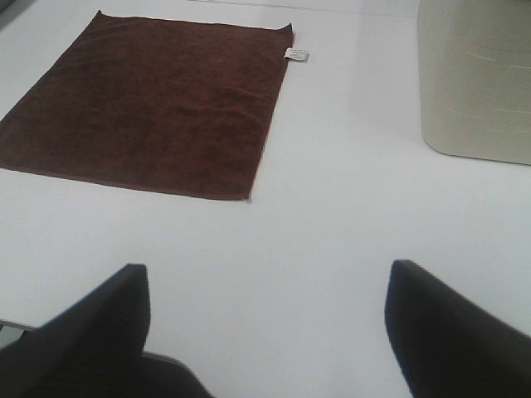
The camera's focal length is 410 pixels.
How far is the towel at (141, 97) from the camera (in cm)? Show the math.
Actual span ≈ 33.6 cm
Edge pixels: (36, 84), (272, 114)
Span in the image = √((272 − 36)² + (114 − 84)²) = 238 px
Distance = focal length × actual span / span in the image = 410 × 33.6 / 238 = 57.9 cm
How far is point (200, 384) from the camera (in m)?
0.329
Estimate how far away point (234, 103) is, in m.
0.548
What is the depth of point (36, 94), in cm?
57.0
